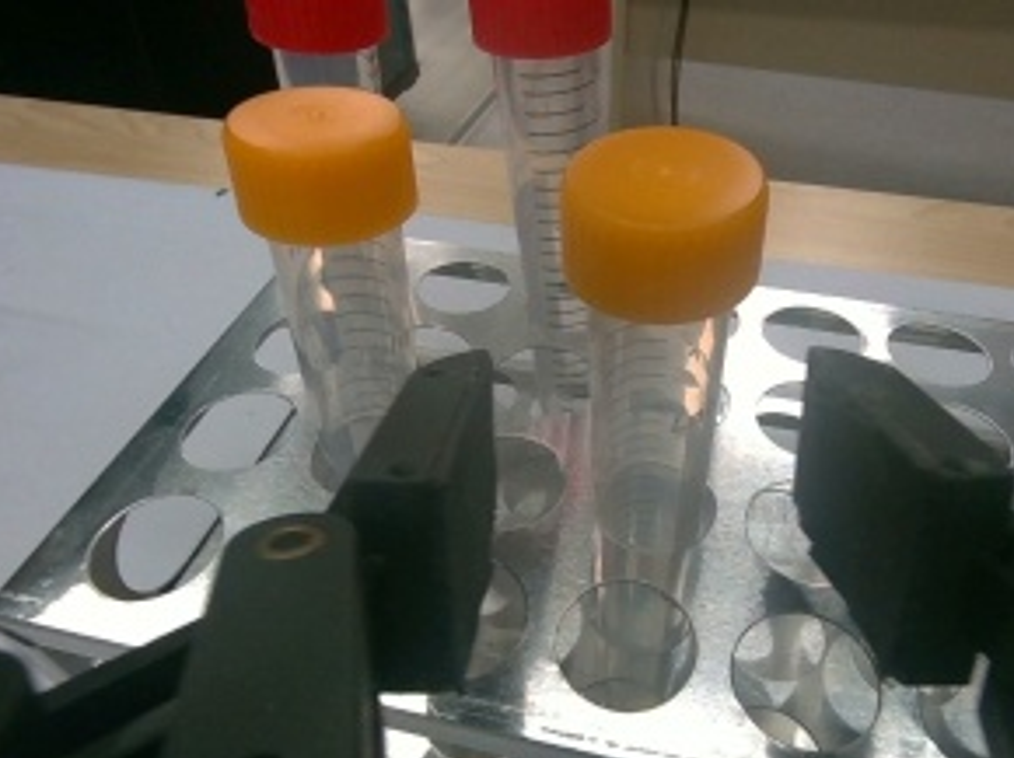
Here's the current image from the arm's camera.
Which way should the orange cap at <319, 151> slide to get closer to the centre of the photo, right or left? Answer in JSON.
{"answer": "right"}
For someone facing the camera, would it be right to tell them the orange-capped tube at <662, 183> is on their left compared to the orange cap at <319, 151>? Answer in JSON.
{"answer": "yes"}
